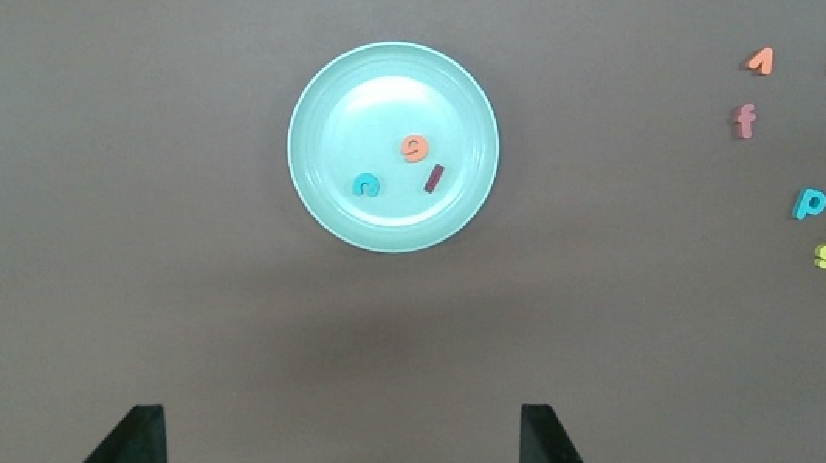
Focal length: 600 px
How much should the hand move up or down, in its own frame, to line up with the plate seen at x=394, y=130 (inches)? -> 3.3 in up
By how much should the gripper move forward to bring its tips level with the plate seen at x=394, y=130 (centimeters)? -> 42.3 cm
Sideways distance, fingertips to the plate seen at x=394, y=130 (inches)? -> 0.8 in to the right
